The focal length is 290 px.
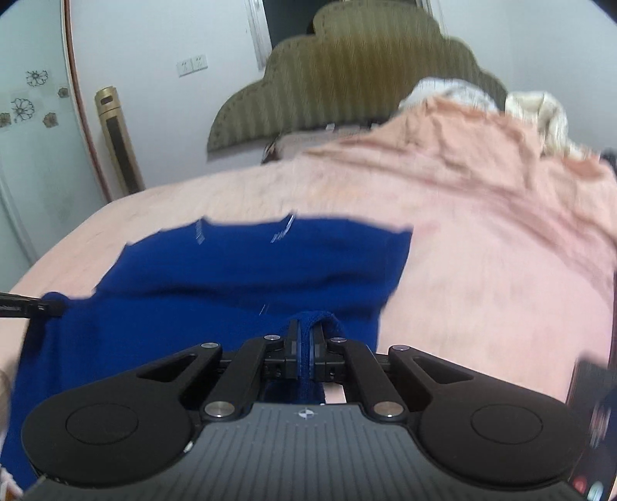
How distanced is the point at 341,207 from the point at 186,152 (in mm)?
1335

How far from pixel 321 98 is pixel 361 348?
1.570m

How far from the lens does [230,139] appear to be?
1.427 m

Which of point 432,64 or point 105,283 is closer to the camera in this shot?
point 105,283

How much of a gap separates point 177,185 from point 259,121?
806mm

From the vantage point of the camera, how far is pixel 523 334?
0.189 meters

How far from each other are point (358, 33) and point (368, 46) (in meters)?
0.093

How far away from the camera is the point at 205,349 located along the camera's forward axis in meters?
0.086

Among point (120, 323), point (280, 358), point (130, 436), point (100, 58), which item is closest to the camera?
point (130, 436)

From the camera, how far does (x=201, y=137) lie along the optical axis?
4.649ft

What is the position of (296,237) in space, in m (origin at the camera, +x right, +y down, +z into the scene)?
(-0.013, -0.027, 0.386)

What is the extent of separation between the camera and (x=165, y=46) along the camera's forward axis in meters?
1.118

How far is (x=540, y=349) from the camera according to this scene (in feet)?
0.562

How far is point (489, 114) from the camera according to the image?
0.561 m

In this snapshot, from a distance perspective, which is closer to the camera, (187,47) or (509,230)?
(509,230)

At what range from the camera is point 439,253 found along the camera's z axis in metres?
0.302

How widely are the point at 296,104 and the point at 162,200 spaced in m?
1.019

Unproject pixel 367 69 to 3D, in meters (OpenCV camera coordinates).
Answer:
(0.344, -1.044, 1.318)

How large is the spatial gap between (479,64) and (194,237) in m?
2.073

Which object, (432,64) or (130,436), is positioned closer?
(130,436)

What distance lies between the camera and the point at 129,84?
46.12 inches

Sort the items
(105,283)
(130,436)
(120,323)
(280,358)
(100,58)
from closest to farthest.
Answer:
(130,436) < (280,358) < (120,323) < (105,283) < (100,58)

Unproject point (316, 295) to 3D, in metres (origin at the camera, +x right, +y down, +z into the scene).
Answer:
(0.010, 0.037, 0.279)
